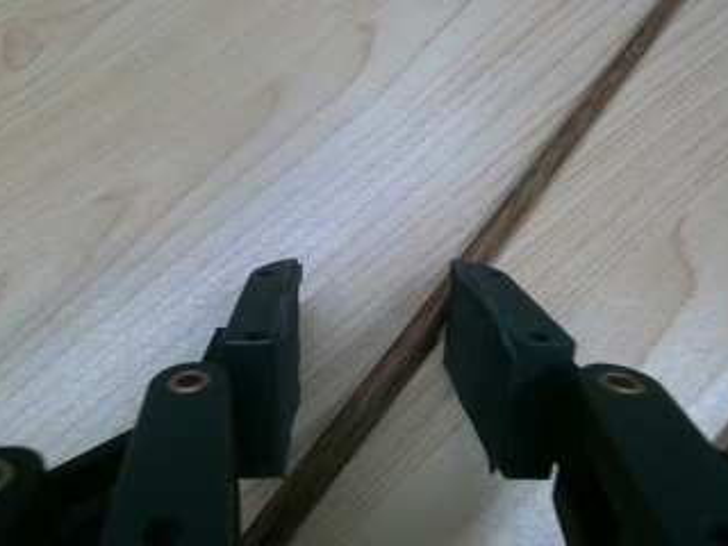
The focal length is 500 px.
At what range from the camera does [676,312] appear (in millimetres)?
119

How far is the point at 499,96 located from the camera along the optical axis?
0.444ft

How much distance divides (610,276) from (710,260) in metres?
0.025

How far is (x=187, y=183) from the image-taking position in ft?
0.396

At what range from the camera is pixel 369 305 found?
11.4cm

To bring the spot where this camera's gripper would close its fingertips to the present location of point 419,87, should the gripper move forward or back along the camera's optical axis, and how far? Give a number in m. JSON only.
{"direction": "forward", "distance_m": 0.021}

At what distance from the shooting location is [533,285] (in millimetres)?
118

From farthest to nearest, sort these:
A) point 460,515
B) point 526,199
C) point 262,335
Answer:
point 526,199 > point 460,515 > point 262,335

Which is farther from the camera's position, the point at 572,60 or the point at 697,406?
the point at 572,60

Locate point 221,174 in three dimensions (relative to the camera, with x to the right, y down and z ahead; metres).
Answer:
(-0.036, -0.025, 0.122)

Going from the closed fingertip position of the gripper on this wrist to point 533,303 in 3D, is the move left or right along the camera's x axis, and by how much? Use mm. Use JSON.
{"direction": "right", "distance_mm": 26}

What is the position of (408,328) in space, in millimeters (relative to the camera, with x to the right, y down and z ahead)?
(10, 13, 113)

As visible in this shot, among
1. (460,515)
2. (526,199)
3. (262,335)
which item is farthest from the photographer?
(526,199)

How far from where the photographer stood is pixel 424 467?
0.339 ft

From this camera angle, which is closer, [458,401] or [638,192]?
[458,401]

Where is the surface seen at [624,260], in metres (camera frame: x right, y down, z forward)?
(0.062, -0.003, 0.122)

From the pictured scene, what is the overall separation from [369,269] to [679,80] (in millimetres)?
102

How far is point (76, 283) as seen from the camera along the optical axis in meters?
0.110

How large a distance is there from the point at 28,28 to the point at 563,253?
15.7 centimetres

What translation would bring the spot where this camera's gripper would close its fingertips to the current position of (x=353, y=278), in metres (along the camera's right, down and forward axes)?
(-0.003, -0.006, 0.002)

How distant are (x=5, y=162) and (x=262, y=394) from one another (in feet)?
0.332

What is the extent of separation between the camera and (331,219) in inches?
4.73

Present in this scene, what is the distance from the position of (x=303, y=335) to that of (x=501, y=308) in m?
0.048

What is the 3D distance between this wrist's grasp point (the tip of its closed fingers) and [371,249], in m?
0.014

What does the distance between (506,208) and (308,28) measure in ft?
0.246

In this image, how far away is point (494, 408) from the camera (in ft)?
0.254

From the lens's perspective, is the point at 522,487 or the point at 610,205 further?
the point at 610,205
